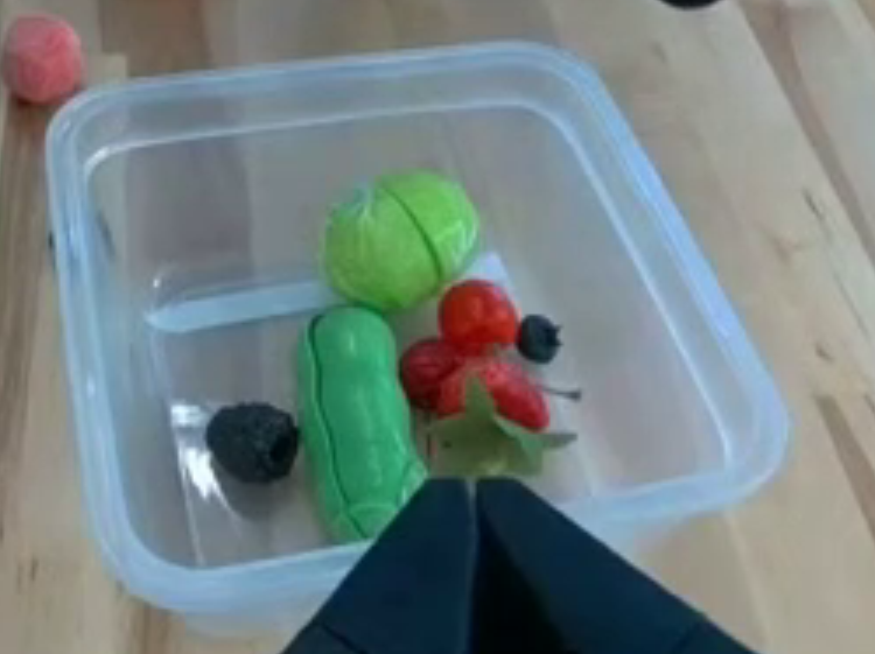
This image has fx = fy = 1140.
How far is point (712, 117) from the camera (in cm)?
46.0
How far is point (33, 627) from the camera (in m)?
0.304
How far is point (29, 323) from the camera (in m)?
0.366
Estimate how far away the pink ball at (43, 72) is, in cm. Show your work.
Real size ≈ 3.2 cm
Opposite edges: (43, 15), (43, 103)
Size in pixels = 103 − 15 = 88 px
Distance from the camera = focal length × real size ÷ size in pixels = 1140 × 3.2 ÷ 88 = 41.5 cm
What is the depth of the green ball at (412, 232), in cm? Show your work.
Real size ≈ 5.1 cm
Opposite edges: (326, 276), (470, 204)
Size in pixels = √((470 − 326)² + (276 − 204)²) = 161 px
Distance from the camera = focal length × real size ÷ size in pixels = 1140 × 5.1 ÷ 161 = 36.1 cm
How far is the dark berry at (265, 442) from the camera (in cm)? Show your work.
Real size ≈ 2.6 cm
Opposite edges: (208, 442), (299, 442)
Size in pixels = 299 − 208 = 91 px
Distance from the camera = focal length × real size ÷ size in pixels = 1140 × 2.6 ÷ 91 = 32.6 cm
